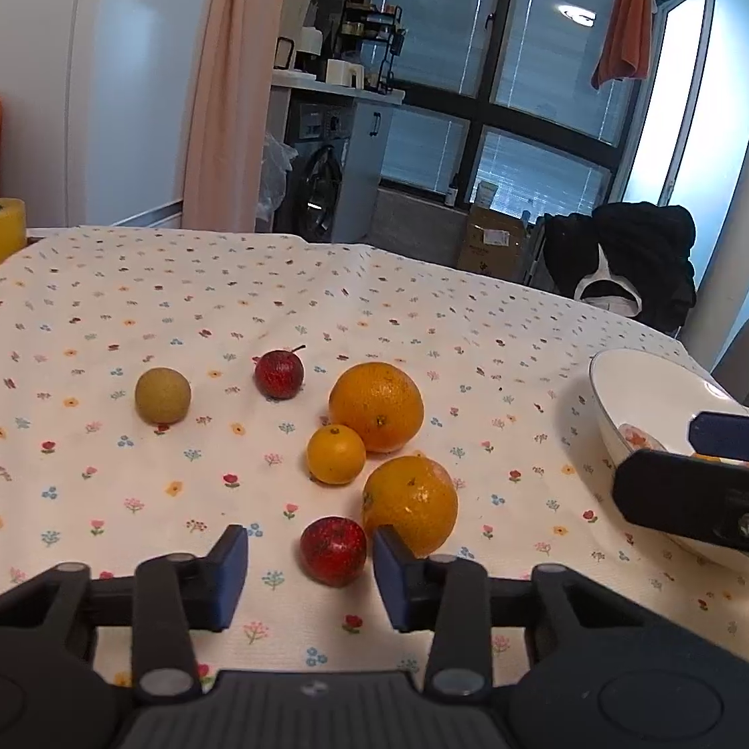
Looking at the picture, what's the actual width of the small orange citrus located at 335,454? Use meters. about 0.026 m
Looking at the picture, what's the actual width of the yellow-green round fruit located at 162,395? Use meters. about 0.028 m
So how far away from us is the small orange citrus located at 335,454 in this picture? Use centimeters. about 20.9 cm
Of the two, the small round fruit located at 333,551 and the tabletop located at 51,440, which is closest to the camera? the small round fruit
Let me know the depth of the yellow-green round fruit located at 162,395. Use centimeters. about 22.1 cm
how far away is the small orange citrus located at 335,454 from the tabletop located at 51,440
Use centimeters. about 12.9 cm
